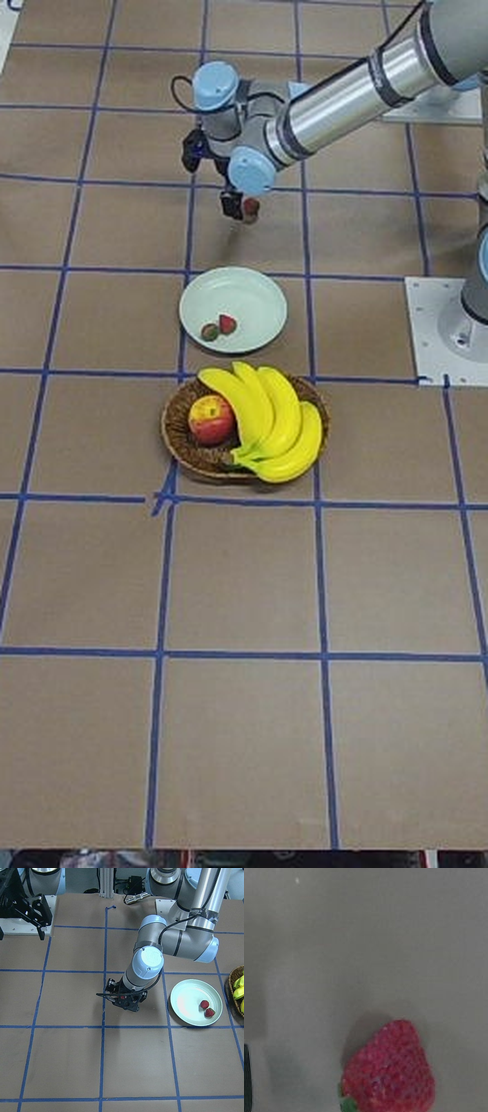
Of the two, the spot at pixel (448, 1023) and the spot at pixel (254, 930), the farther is the spot at pixel (448, 1023).
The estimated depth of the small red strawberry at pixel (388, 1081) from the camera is 0.16 metres.
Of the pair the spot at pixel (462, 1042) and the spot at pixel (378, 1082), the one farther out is the spot at pixel (462, 1042).
